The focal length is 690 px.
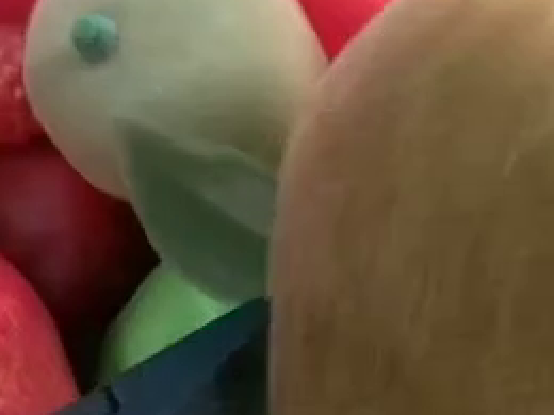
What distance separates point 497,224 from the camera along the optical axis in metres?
0.07

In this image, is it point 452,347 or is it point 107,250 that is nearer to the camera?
point 452,347

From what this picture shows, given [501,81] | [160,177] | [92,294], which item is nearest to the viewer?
[501,81]

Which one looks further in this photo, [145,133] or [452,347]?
[145,133]

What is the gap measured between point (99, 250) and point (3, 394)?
0.04 metres

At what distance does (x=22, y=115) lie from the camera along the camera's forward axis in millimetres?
140

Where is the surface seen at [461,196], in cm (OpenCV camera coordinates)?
(1.9, -0.1, 7.1)

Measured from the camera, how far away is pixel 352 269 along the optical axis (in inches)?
3.00

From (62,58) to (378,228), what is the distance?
0.220 feet

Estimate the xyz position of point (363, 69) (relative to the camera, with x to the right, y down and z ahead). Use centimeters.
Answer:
(1.0, -1.5, 7.5)

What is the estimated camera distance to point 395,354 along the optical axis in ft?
0.25

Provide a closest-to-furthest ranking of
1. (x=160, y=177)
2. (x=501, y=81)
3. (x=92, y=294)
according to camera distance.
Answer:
(x=501, y=81), (x=160, y=177), (x=92, y=294)

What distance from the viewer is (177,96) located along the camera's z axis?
0.11 metres

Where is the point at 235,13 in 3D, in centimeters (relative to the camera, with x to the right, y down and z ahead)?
(-0.6, -2.9, 10.9)

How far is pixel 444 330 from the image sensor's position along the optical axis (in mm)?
74

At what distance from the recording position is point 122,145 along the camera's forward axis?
10.8cm

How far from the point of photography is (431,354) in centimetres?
7.5

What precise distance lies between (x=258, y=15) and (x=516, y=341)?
65 mm

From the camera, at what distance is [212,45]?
0.11 m

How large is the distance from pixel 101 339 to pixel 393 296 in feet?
0.27

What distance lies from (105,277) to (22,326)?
32 mm

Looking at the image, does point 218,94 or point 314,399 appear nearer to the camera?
point 314,399

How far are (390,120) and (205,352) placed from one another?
37mm
